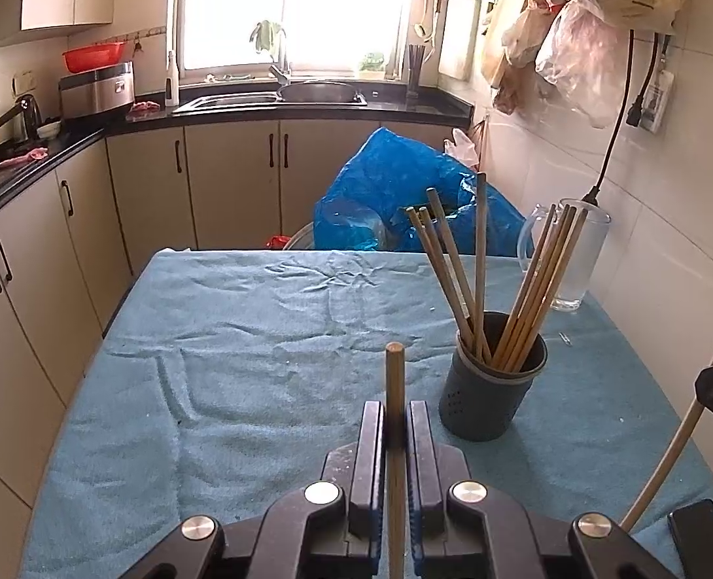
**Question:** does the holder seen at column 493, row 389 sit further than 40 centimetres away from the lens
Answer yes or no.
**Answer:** no

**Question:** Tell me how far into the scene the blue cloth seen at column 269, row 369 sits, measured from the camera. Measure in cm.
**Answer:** 41.5

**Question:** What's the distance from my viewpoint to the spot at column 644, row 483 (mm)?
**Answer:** 293

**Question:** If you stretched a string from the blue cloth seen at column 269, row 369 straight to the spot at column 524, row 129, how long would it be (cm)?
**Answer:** 95.6

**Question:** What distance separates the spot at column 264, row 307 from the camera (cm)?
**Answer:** 50.2

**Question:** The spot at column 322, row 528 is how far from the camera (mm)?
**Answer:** 71

